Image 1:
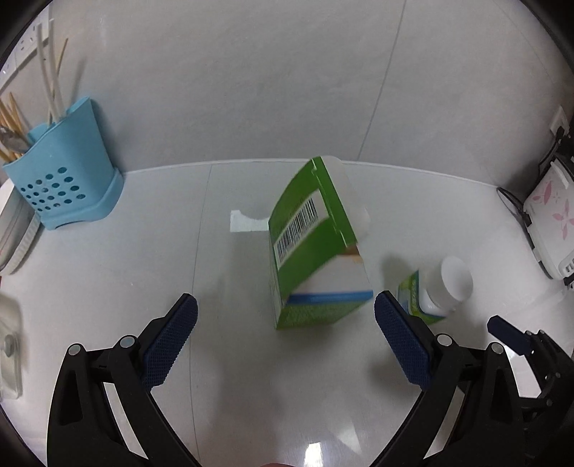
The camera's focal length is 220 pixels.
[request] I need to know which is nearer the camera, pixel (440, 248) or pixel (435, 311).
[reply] Pixel (435, 311)
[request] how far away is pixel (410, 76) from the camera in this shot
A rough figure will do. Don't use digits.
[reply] Seven inches
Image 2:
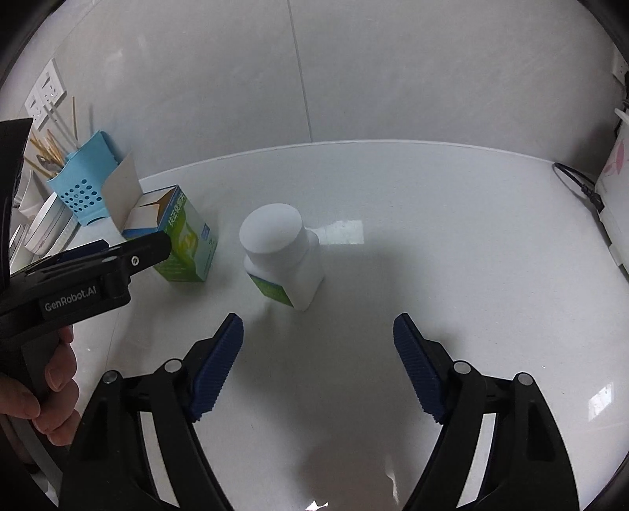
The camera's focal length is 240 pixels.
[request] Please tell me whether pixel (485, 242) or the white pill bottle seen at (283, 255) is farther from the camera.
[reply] Pixel (485, 242)
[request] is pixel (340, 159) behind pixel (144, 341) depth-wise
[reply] Yes
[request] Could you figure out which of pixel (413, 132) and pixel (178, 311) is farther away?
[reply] Pixel (413, 132)
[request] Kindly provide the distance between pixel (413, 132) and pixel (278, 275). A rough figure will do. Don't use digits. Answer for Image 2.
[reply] Ten inches
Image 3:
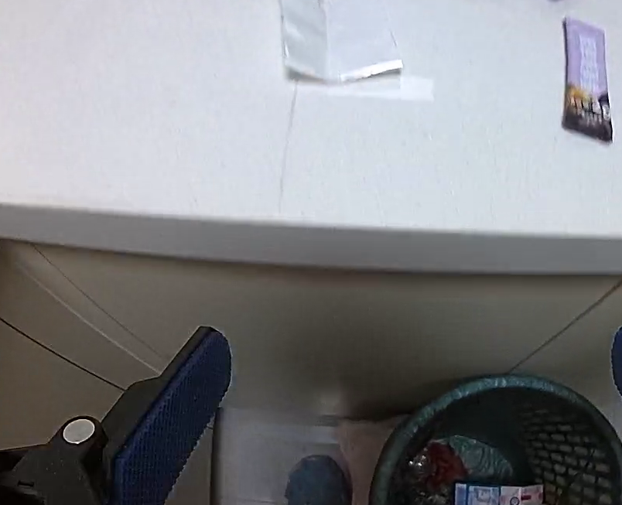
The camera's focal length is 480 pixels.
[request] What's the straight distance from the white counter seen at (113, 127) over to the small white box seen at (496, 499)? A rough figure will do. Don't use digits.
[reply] Twenty-three inches
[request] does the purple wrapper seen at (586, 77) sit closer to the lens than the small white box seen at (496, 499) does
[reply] Yes
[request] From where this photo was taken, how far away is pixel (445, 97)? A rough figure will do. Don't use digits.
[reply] Eight inches
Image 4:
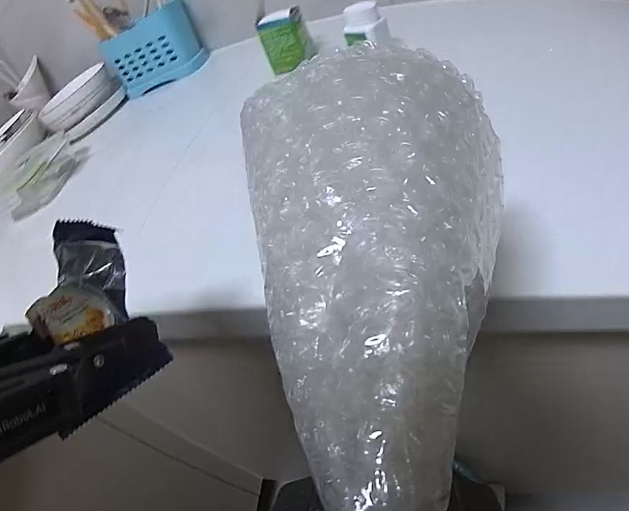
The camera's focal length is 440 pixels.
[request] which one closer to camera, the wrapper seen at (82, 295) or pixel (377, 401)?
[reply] Pixel (377, 401)
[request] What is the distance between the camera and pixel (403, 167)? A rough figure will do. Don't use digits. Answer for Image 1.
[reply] Eleven inches
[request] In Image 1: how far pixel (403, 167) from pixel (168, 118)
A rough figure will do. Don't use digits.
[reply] Thirteen inches
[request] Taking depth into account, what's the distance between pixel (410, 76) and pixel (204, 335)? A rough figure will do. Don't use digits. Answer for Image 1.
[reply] Thirteen inches
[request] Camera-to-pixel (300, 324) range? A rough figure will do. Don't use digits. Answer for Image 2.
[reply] Seven inches
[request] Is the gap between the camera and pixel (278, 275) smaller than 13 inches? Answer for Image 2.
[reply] Yes
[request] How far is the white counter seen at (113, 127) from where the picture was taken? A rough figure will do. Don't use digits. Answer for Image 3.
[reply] Eight inches
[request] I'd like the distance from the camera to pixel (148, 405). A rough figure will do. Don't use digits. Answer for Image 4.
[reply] Twenty-four inches
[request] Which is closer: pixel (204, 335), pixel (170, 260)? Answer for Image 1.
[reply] Pixel (204, 335)
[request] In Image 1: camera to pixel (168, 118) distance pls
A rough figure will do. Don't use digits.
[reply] Eight inches
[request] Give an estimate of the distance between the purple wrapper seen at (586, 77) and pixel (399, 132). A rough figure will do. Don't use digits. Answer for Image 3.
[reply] Four inches
